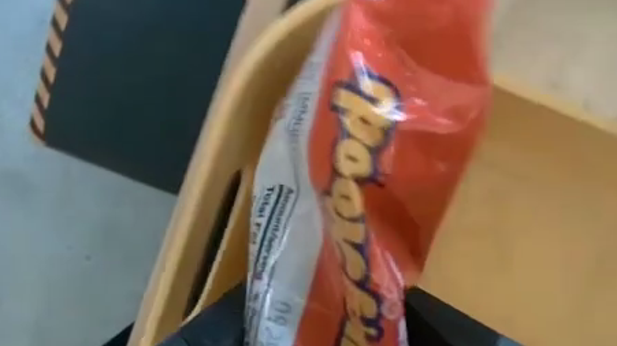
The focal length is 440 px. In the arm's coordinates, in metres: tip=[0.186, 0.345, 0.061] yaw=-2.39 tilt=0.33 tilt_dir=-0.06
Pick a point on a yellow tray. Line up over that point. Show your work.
Yellow tray: pixel (549, 241)
Where the gripper would land: (319, 293)
Offset right in the image ≈ 0.076 m
Offset up in the image ≈ 0.005 m
Image right, in the arm's axes = (cos(yaw), sin(yaw)) = (cos(-2.39), sin(-2.39)) = (-0.731, -0.683)
Image up, in the arm's axes = (-sin(yaw), cos(yaw)) = (0.683, -0.731)
Move = offset right × image right + offset up × image up = 0.076 × (-0.731, -0.683) + 0.005 × (0.683, -0.731) = (-0.052, -0.056) m
Goal = tip + move = (0.186, 0.345) + (-0.052, -0.056) = (0.134, 0.289) m
Distance to move = √((-0.052)² + (-0.056)²) = 0.076 m
Lined up already (within 0.02 m)? 0.076 ≥ 0.02, so no
